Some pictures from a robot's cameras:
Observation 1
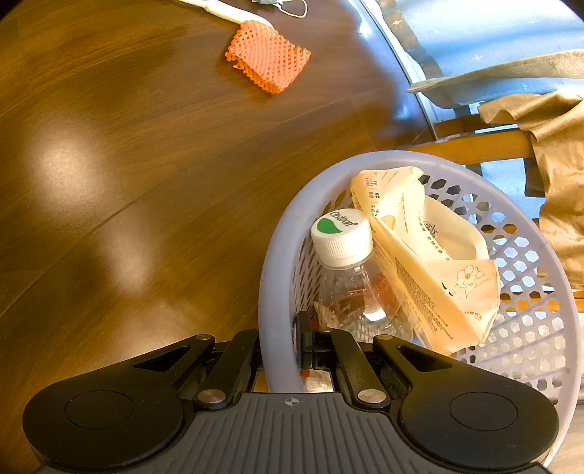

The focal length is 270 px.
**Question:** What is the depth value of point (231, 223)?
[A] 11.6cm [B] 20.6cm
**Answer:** B

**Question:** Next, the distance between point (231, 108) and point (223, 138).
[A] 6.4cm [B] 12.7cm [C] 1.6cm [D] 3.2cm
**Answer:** D

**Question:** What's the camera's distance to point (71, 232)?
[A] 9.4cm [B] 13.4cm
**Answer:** B

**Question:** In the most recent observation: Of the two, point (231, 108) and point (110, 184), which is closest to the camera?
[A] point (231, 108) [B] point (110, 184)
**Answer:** B

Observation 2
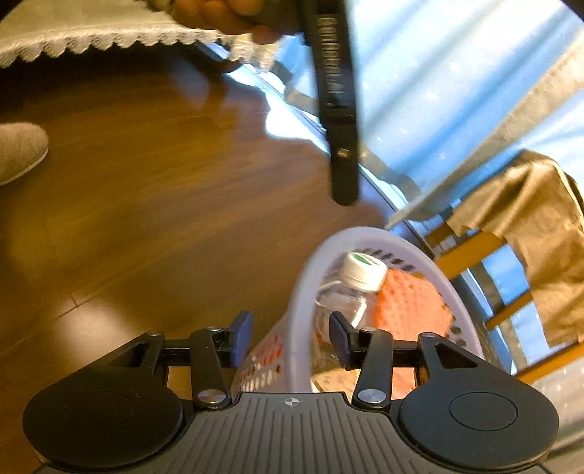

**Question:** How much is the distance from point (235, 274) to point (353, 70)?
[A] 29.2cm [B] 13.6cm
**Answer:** A

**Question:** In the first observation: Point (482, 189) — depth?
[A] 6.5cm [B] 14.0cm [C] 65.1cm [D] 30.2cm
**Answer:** B

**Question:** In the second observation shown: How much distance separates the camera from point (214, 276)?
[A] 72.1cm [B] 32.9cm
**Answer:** B

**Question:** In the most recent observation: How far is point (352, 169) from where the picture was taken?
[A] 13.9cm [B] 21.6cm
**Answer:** A

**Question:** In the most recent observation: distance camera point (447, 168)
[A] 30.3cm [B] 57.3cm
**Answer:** B

